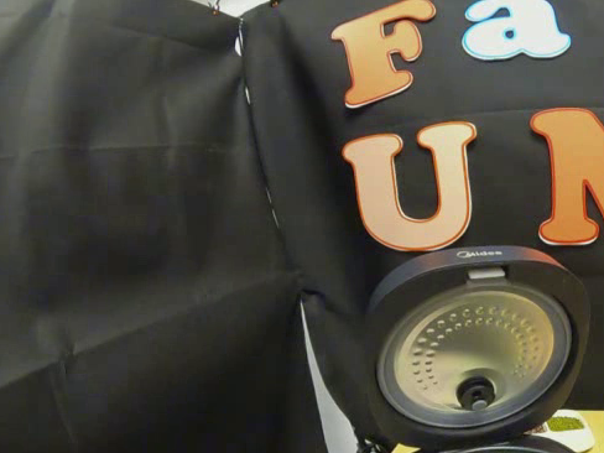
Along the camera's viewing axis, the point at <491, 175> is 73.4cm out.
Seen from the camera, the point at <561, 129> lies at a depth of 62.5cm.
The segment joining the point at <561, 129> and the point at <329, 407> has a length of 110.6cm.
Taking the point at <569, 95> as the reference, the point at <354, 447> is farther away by 54.5cm.
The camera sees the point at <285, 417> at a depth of 102.8cm.
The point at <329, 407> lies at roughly 114.2cm from the camera.
